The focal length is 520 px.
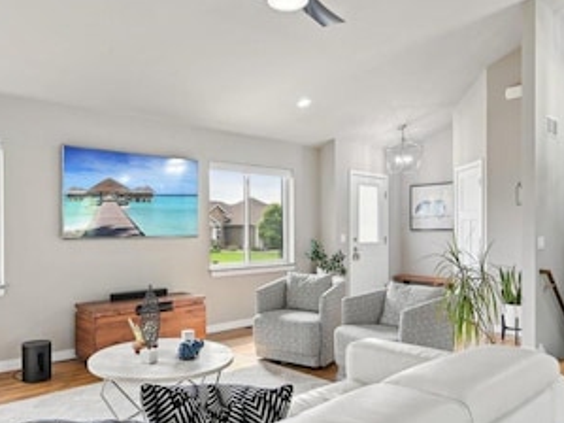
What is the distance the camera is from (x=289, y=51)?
440 centimetres

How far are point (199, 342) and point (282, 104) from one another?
3.03 m

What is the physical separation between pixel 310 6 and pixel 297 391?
8.80 ft

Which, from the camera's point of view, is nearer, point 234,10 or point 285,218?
point 234,10

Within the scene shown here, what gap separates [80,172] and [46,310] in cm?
130

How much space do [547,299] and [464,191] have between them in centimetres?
209

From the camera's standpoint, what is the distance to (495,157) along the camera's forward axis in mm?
5542

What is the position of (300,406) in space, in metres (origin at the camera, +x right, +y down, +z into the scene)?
(0.07, 0.84, 2.24)

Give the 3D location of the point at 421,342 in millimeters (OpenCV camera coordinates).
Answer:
(952, 907, 3639)

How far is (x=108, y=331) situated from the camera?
4.50 metres

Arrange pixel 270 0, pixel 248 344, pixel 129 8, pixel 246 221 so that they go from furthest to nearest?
pixel 246 221, pixel 248 344, pixel 129 8, pixel 270 0

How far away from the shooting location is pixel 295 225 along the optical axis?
6866 mm

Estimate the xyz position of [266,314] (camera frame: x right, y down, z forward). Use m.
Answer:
(-0.15, 0.95, 4.77)

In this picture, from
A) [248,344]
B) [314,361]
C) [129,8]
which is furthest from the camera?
[248,344]

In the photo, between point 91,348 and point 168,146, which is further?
point 168,146

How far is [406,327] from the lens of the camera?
11.9ft

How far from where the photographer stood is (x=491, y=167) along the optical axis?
5599 mm

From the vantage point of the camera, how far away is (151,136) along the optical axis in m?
5.39

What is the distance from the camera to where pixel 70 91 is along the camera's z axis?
4.43 m

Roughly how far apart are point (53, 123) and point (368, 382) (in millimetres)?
3645

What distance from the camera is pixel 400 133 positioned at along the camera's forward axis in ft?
24.7

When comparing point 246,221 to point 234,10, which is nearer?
point 234,10

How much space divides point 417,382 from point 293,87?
3.98 metres
